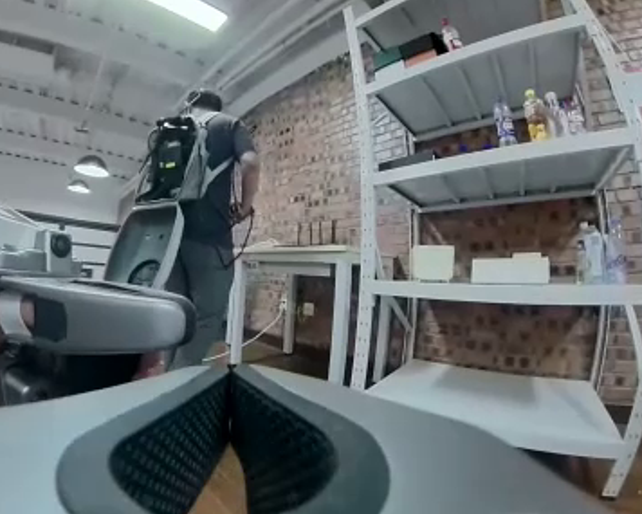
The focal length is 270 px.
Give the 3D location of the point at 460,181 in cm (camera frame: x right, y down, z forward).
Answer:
(57.1, -28.9, 107.9)

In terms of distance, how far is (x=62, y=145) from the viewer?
3.32 meters

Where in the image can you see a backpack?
(192, 181)

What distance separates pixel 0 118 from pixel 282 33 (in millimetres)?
4788

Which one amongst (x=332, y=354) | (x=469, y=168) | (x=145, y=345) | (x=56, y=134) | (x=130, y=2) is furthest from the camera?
(x=56, y=134)

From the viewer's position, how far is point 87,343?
0.312 feet

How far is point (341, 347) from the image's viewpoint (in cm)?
114.2

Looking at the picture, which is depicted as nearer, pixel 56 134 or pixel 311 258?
pixel 311 258

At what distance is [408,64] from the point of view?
981 millimetres

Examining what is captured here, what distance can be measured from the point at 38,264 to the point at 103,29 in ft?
9.99

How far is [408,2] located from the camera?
3.147ft

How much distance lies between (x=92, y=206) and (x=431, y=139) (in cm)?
576.3

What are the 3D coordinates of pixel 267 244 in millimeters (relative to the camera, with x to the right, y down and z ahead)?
(-306, -73, 1578)

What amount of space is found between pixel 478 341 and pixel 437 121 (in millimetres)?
1090

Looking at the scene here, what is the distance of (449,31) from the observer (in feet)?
2.87

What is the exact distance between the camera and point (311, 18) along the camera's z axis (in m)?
1.65

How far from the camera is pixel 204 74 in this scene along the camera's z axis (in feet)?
6.93

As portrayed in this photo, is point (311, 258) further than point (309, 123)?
No
